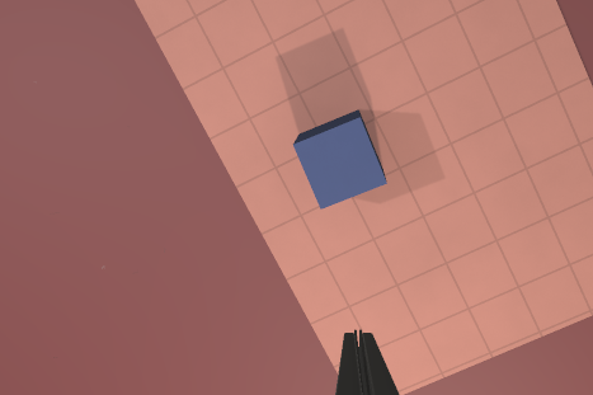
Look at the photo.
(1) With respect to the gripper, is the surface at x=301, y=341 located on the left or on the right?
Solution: left
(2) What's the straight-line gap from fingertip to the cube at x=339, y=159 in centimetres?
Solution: 18.4 cm
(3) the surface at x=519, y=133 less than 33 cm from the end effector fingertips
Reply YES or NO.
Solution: YES
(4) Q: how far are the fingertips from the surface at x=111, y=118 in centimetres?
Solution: 27.7 cm
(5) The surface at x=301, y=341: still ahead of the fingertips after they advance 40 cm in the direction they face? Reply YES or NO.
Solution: NO
